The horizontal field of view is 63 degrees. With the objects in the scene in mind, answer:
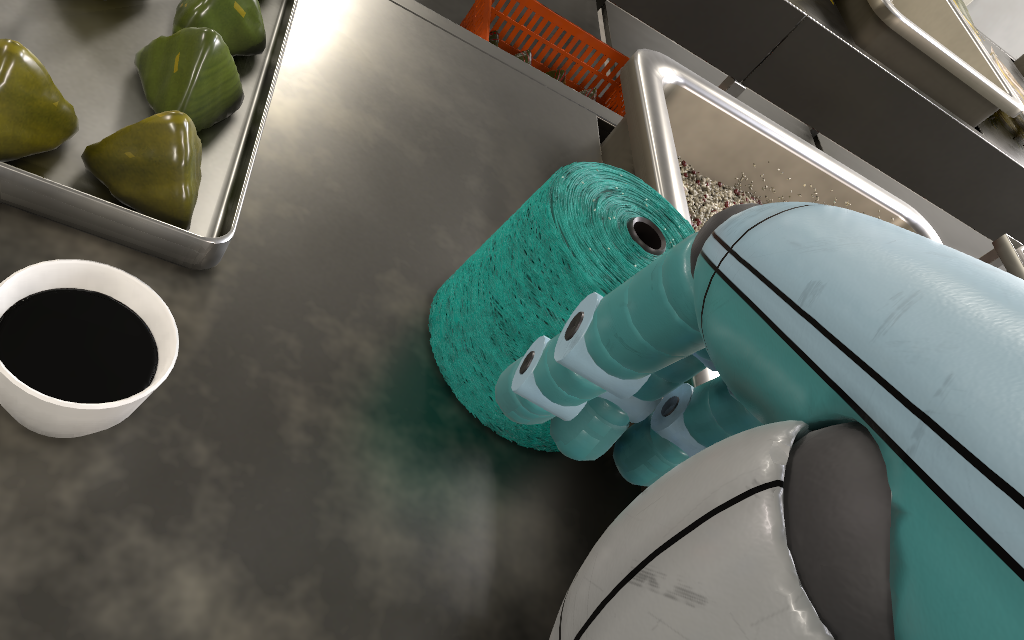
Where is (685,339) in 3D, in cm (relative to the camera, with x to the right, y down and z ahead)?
(3.3, 0.4, 16.1)

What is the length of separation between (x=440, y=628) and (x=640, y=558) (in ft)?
1.46

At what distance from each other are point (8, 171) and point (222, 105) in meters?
0.18

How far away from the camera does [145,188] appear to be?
0.54m

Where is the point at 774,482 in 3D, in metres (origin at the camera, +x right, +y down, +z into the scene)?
(0.027, 0.017, 0.086)

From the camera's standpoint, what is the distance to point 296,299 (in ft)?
1.92

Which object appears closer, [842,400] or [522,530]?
[842,400]

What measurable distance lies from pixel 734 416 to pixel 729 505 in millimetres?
129

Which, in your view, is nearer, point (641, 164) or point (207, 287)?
point (207, 287)

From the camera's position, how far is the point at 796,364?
3.92 inches

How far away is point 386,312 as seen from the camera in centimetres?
62.5

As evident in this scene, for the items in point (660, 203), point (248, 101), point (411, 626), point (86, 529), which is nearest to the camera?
point (86, 529)

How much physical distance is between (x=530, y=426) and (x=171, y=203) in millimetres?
285

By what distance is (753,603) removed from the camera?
8.3cm

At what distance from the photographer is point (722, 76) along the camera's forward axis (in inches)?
119.54

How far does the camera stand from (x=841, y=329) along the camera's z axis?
95mm

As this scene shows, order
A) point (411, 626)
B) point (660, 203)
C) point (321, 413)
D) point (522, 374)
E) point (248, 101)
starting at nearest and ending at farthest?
1. point (522, 374)
2. point (411, 626)
3. point (321, 413)
4. point (660, 203)
5. point (248, 101)

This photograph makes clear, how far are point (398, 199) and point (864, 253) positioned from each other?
625mm

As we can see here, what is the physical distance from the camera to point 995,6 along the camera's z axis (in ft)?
17.94

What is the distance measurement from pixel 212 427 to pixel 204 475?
0.03 meters

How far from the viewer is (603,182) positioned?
1.933ft

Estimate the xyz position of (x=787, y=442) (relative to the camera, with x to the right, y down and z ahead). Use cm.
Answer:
(3.0, 1.3, 9.0)

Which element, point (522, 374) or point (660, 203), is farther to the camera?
point (660, 203)
